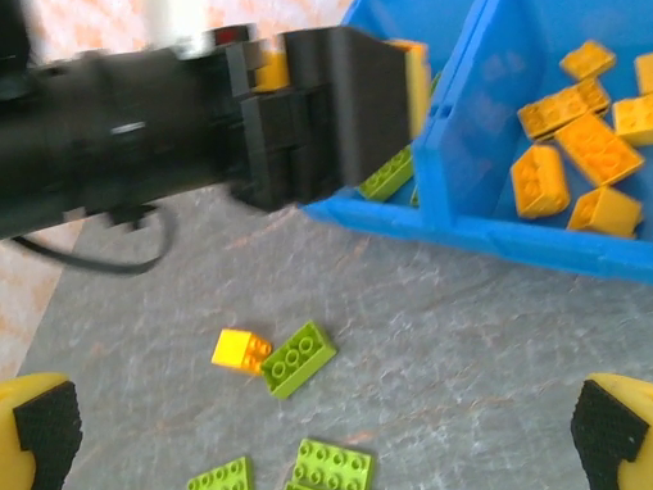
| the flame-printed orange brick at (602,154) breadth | 4 cm |
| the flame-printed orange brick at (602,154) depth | 37 cm |
